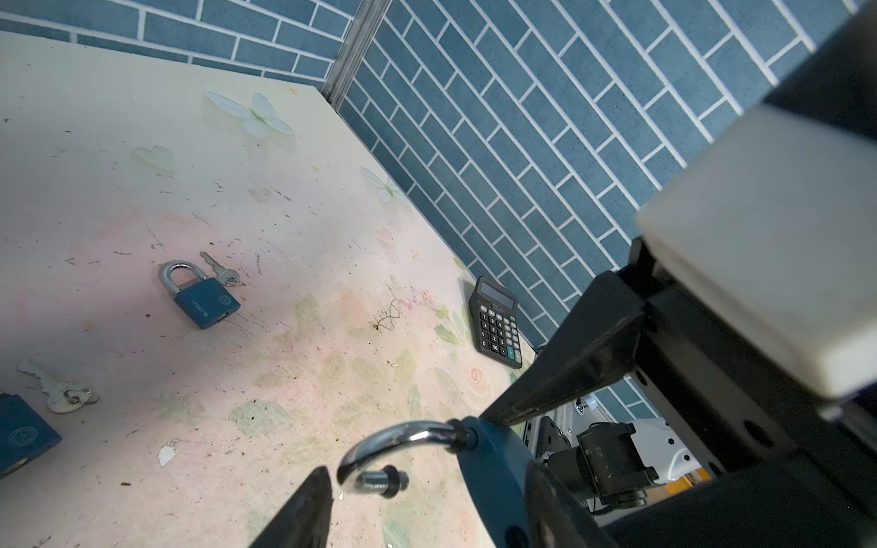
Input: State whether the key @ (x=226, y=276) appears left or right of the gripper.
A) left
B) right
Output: A
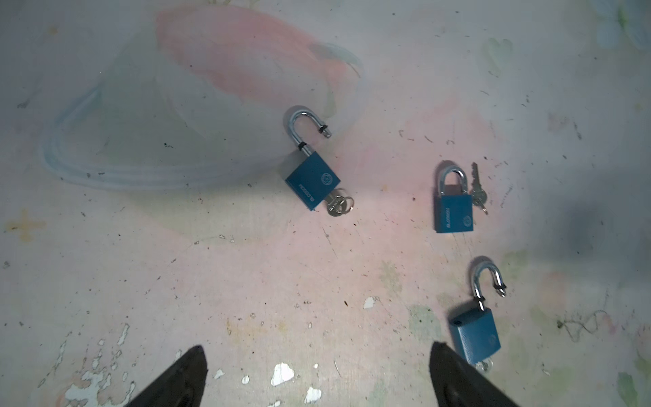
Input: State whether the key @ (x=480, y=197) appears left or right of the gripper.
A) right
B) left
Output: A
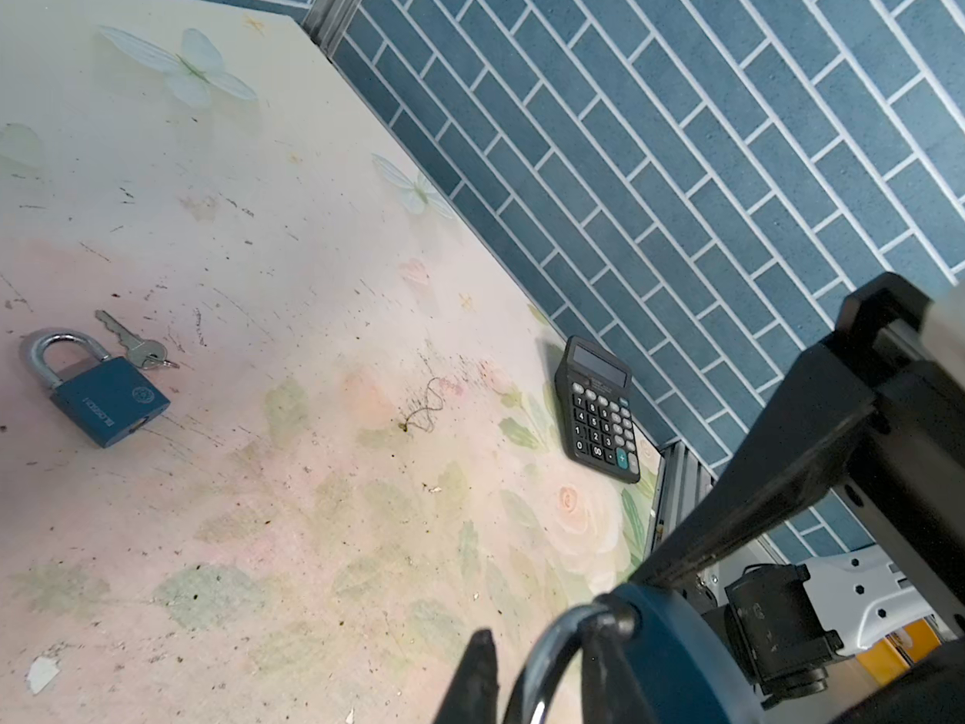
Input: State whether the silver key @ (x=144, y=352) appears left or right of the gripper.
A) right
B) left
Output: B
